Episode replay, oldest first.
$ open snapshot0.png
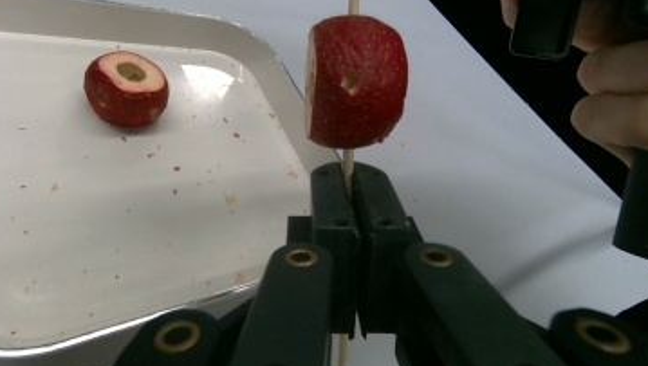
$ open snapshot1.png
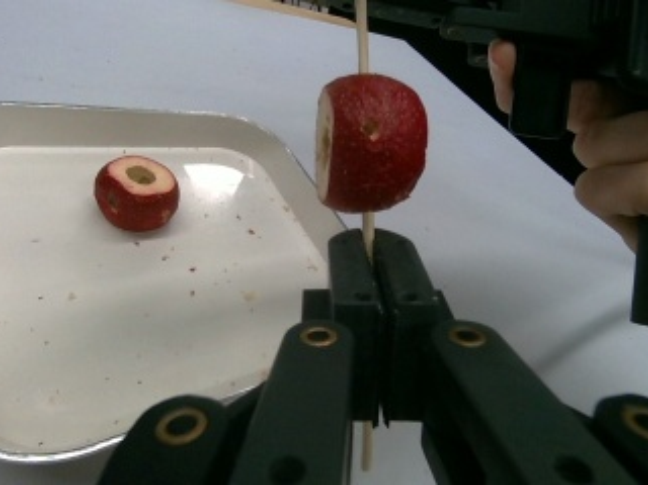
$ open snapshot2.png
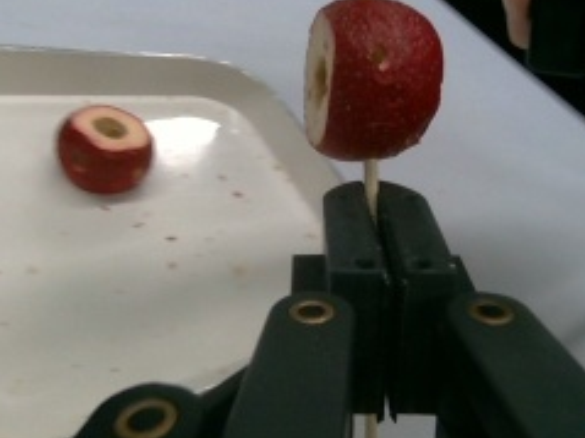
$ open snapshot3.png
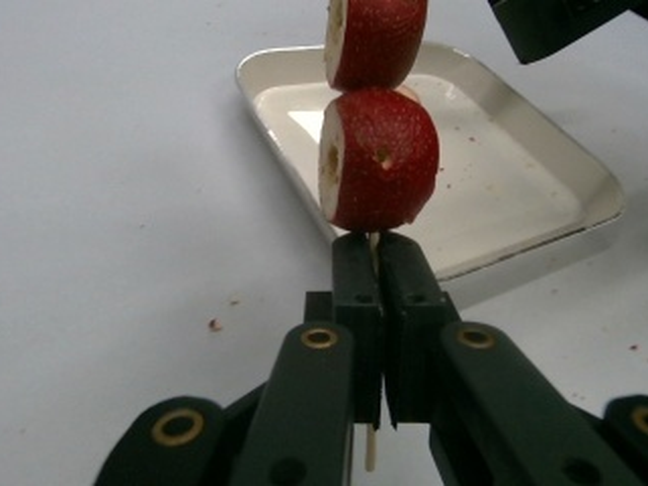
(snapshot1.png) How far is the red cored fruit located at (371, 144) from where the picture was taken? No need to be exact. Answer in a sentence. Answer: The depth at the red cored fruit located at (371, 144) is 0.08 meters.
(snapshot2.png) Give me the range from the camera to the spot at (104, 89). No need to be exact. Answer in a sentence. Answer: Relative to the camera, the spot at (104, 89) sits at a depth of 0.22 meters.
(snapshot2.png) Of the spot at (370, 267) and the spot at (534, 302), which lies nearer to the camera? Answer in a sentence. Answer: From the camera's viewpoint, the closer of the spot at (370, 267) and the spot at (534, 302) is the spot at (370, 267).
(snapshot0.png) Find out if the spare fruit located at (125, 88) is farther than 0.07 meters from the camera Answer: Yep.
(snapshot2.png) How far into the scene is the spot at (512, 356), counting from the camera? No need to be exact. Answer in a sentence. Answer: Judging by eye, the spot at (512, 356) is 0.06 meters from the camera.
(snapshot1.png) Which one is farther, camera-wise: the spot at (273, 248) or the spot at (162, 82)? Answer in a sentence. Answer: Between the spot at (162, 82) and the spot at (273, 248), the one that lies farther from the camera is the spot at (162, 82).
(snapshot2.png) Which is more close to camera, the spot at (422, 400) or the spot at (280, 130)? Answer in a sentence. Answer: In the comparison between the spot at (422, 400) and the spot at (280, 130), the closer to the camera is the spot at (422, 400).
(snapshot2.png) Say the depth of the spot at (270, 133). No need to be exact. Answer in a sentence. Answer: Seen from the camera, the spot at (270, 133) lies at a depth of 0.24 meters.
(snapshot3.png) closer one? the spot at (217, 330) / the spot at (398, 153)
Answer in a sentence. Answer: For the spot at (217, 330) versus the spot at (398, 153), closer to the camera is the spot at (398, 153).
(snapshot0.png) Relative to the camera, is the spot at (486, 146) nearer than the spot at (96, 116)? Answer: Nope.
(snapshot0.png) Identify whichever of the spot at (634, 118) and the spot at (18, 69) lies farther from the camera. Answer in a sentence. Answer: Between the spot at (634, 118) and the spot at (18, 69), the one lying at greater depth is the spot at (18, 69).
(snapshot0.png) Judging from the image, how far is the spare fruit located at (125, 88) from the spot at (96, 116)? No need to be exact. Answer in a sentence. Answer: The spare fruit located at (125, 88) and the spot at (96, 116) are 0.02 meters apart.
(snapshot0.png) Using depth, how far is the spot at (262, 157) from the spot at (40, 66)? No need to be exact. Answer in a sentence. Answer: The spot at (262, 157) and the spot at (40, 66) sit about 0.10 meters from each other.
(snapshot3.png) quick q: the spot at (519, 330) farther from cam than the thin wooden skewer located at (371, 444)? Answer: Yep.
